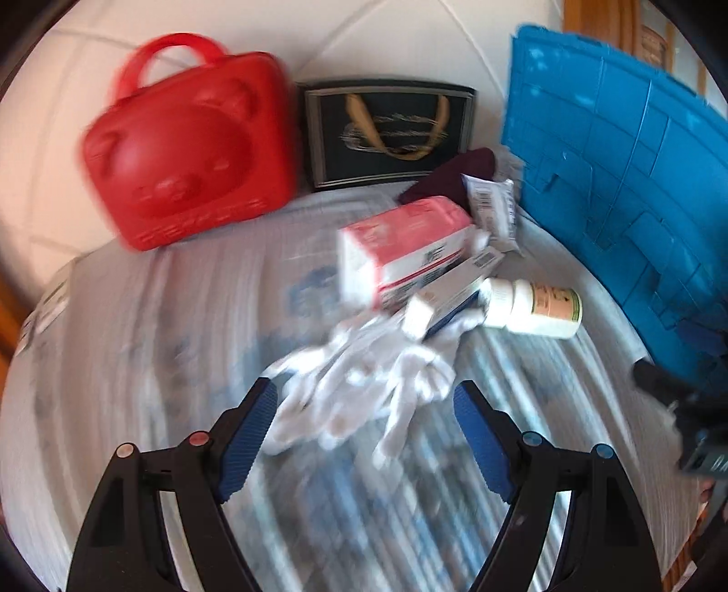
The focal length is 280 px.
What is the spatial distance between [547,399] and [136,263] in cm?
49.8

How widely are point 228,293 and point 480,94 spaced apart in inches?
24.10

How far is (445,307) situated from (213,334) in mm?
198

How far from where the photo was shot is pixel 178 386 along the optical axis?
7.66 inches

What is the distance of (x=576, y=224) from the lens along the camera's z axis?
0.238 m

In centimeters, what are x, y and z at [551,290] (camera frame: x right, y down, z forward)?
(16.8, -1.4, 20.7)

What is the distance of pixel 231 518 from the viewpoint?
5.27 inches

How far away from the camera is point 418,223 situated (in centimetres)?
20.2

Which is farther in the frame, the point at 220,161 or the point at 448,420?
the point at 220,161

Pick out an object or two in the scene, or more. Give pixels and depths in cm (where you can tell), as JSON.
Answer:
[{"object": "big blue bin", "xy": [628, 181]}, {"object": "pink-and-white box", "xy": [404, 246], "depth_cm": 18.6}, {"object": "white pill bottle", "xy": [533, 310], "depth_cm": 20.4}, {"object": "red bear-faced case", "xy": [186, 150], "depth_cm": 19.3}]

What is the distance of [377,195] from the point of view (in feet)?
1.182

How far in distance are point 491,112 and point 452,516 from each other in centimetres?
70.8

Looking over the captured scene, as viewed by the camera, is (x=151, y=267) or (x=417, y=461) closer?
(x=417, y=461)

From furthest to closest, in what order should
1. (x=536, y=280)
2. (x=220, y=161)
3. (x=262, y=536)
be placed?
(x=536, y=280)
(x=220, y=161)
(x=262, y=536)

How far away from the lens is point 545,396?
0.614 ft

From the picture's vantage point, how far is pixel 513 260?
0.286 meters

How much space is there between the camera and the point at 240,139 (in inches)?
8.39

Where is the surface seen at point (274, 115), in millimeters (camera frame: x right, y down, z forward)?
(-84, -183, 214)
